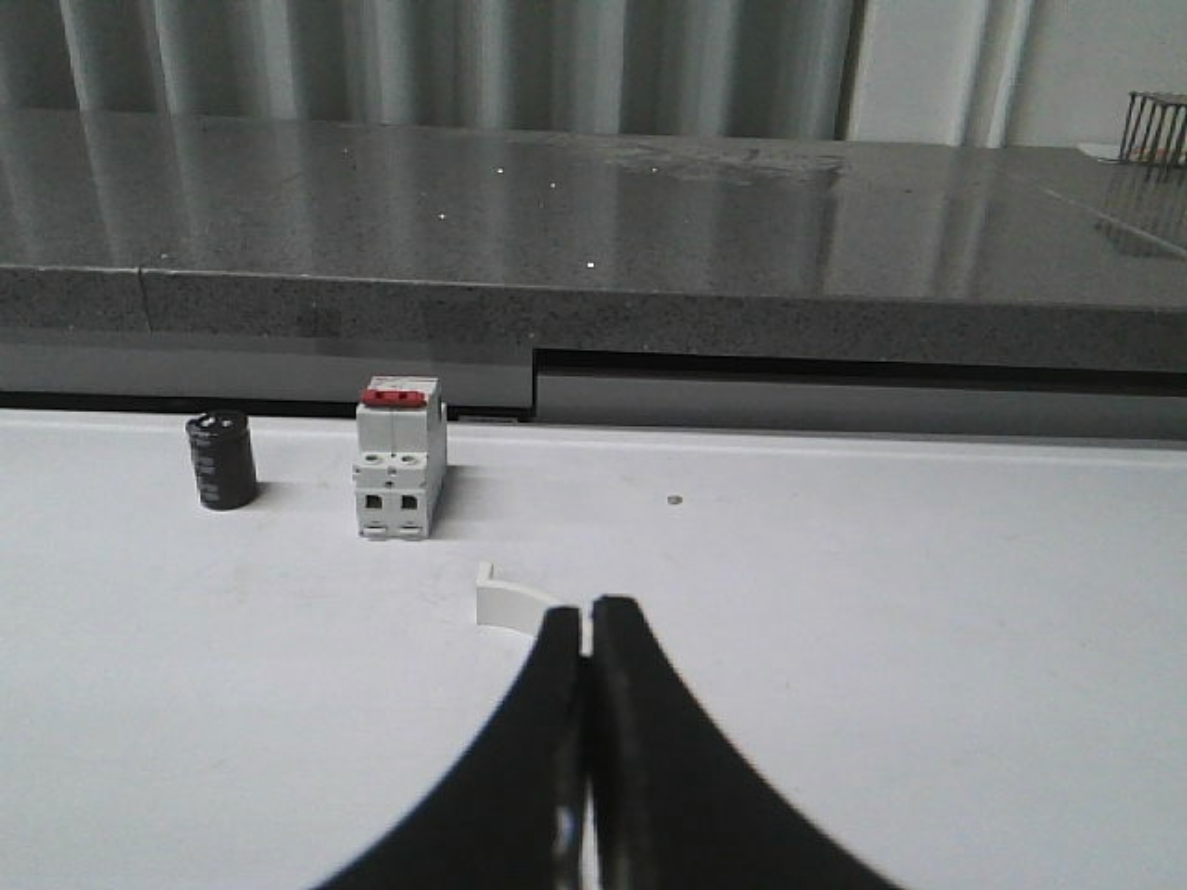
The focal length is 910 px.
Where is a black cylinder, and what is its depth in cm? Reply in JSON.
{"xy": [219, 440], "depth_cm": 47.1}
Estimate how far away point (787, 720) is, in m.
0.364
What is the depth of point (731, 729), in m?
0.359
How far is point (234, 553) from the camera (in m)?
0.453
